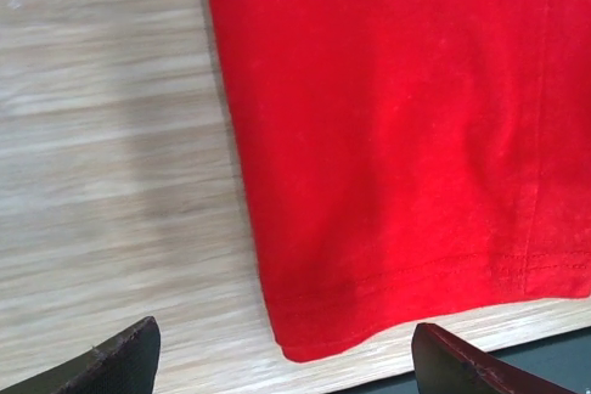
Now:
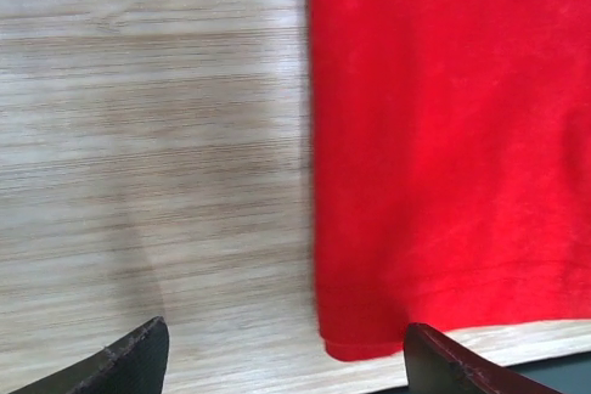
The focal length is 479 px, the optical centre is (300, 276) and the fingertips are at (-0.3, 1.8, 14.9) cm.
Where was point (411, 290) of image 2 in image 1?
[351, 293]
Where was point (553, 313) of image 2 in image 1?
[488, 299]
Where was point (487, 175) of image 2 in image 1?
[403, 186]
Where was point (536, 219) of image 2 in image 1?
[456, 218]
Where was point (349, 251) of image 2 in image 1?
[289, 264]
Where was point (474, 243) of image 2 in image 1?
[402, 246]
